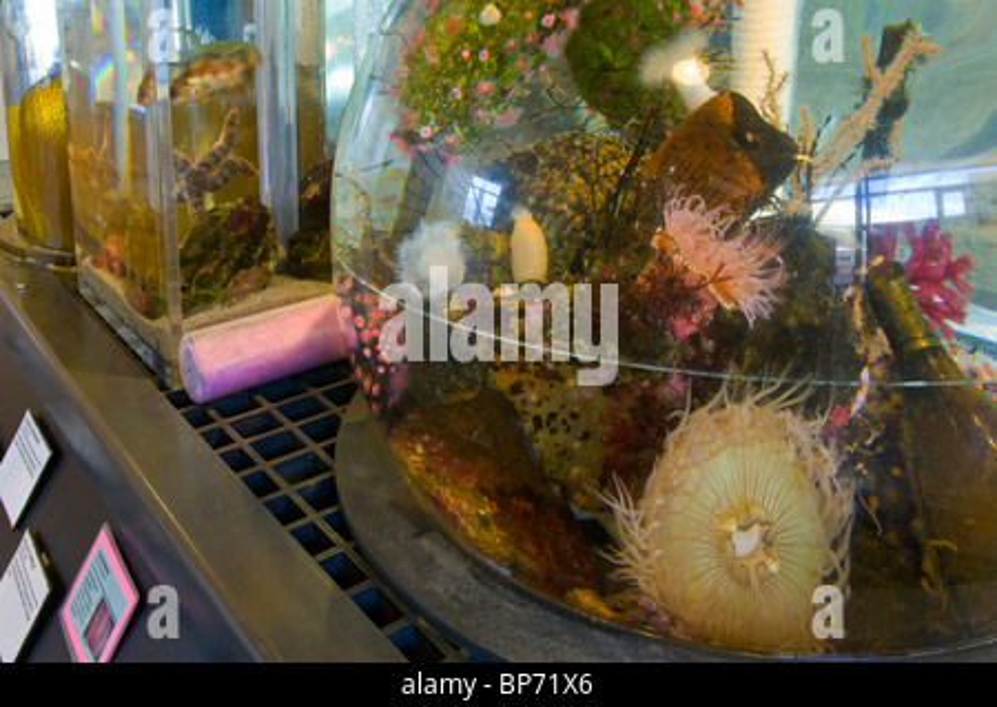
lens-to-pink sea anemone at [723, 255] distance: 85.8 cm
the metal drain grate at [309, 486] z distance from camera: 114.8 cm
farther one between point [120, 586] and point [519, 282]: point [120, 586]
